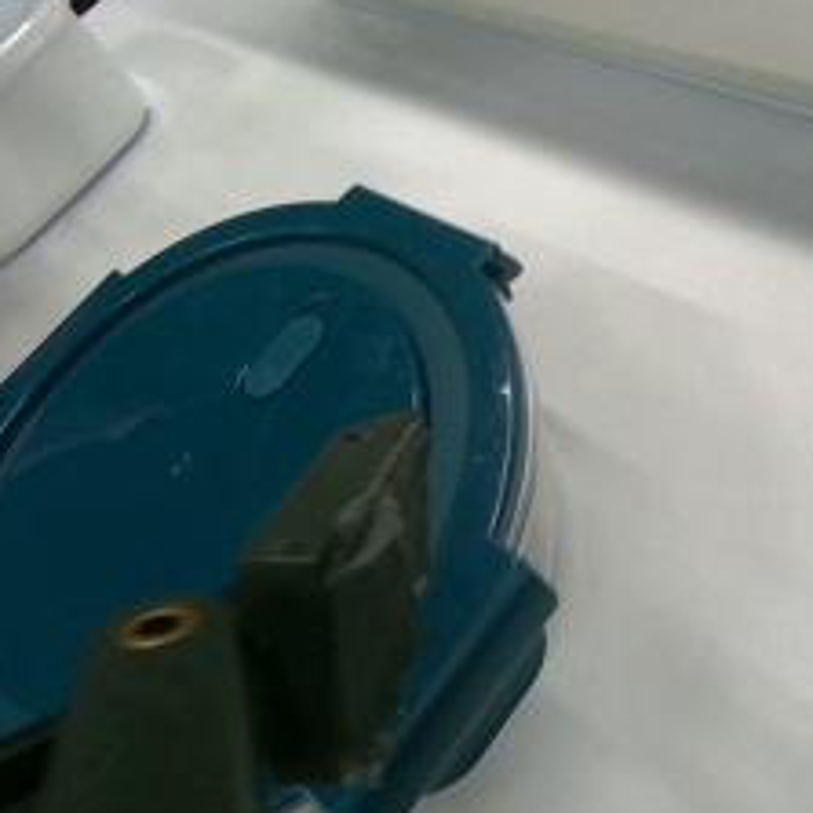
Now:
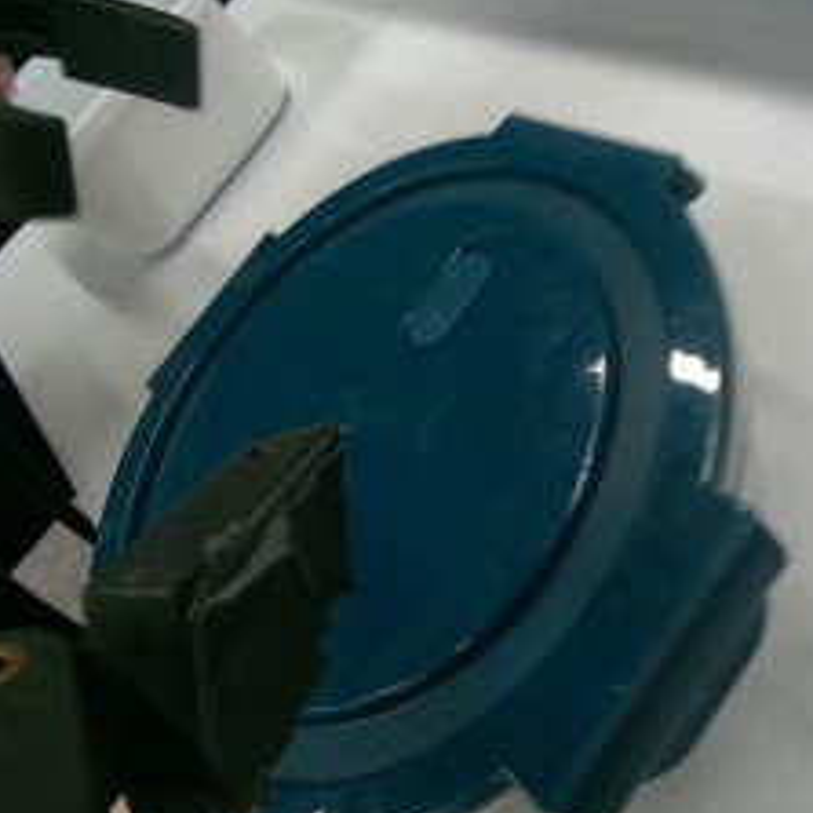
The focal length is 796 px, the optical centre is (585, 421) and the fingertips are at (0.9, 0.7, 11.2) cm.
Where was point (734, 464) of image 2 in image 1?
[516, 522]
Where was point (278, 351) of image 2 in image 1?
[113, 392]
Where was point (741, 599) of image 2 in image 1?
[513, 638]
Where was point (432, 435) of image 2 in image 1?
[257, 482]
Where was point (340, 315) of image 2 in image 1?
[178, 361]
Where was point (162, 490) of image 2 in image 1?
out of view
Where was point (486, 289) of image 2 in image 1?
[318, 350]
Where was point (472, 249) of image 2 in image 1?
[308, 310]
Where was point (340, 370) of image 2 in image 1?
[175, 414]
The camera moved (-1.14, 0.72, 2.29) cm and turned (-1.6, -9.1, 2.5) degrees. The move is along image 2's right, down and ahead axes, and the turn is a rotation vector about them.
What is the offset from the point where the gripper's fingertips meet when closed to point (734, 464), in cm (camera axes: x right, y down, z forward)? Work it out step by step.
In image 1: (516, 522)
Lens distortion: small
Corrected for the turn = (516, 522) rotated by (1.6, 9.1, -2.5) degrees = (647, 500)
Parallax in x = 647 − 734 = -87 px
Pixels from centre = 647 − 585 = 62 px
Depth = (focal length × move right − pixels from centre × move ahead) ÷ parallax = (796 × (-1.14) − 62 × 2.29) ÷ (-87) = (-907.44 − 141.98) ÷ (-87) = -1049.42 ÷ (-87) = 12.1 cm
Right of the camera = (x − centre x) × depth ÷ focal length = (734 − 585) × 12.1 ÷ 796 = 2.3 cm
Down from the camera = (y − centre y) × depth ÷ focal length = (464 − 421) × 12.1 ÷ 796 = 0.7 cm
From the fingertips = (right, down, depth) − fingertips = (2.3, 0.7, 12.1) − (0.9, 0.7, 11.2) = (1.4, 0.0, 0.9) cm
Between the fingers? maybe
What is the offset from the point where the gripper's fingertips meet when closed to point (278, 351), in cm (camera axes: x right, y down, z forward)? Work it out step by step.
In image 1: (113, 392)
Lens distortion: small
Corrected for the turn = (113, 392) rotated by (1.6, 9.1, -2.5) degrees = (269, 389)
Parallax in y = 389 − 351 = 38 px
Pixels from centre = 389 − 421 = -32 px
Depth = (focal length × move down − pixels from centre × move ahead) ÷ parallax = (796 × 0.72 − (-32) × 2.29) ÷ 38 = (573.12 − (-73.28)) ÷ 38 = 646.4 ÷ 38 = 17.0 cm
Right of the camera = (x − centre x) × depth ÷ focal length = (278 − 585) × 17.0 ÷ 796 = -6.6 cm
Down from the camera = (y − centre y) × depth ÷ focal length = (351 − 421) × 17.0 ÷ 796 = -1.5 cm
From the fingertips = (right, down, depth) − fingertips = (-6.6, -1.5, 17.0) − (0.9, 0.7, 11.2) = (-7.5, -2.2, 5.8) cm
Between the fingers? no
